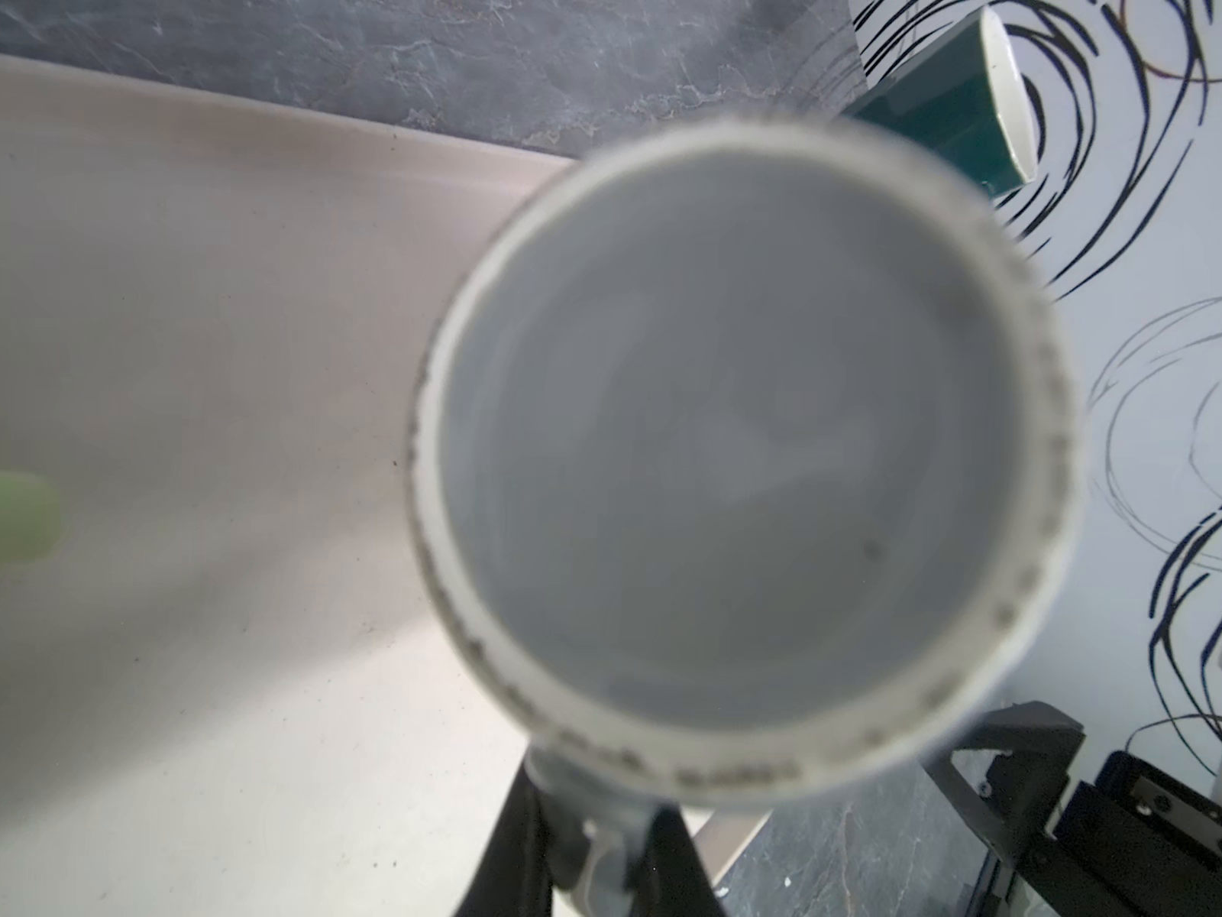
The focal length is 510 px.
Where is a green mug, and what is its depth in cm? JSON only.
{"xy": [951, 100], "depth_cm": 25.3}
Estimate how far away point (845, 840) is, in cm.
28.4
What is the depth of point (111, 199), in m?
0.123
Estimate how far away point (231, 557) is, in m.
0.128
